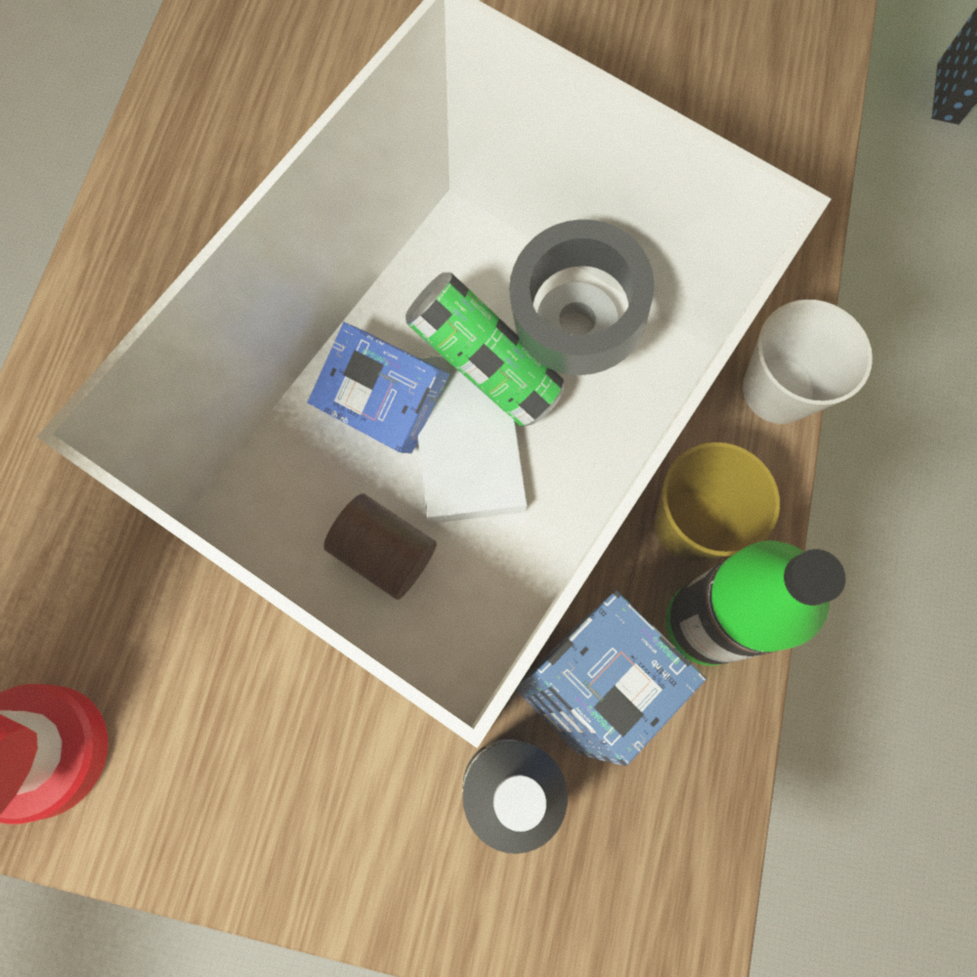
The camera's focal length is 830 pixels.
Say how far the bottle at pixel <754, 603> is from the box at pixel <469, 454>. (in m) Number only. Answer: 0.27
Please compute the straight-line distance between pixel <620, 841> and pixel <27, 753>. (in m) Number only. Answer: 0.41
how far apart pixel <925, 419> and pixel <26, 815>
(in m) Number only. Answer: 1.62
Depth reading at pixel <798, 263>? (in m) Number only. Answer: 0.76
